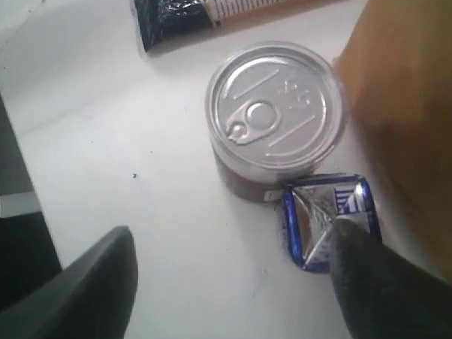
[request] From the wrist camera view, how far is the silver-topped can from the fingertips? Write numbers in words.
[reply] Ten centimetres
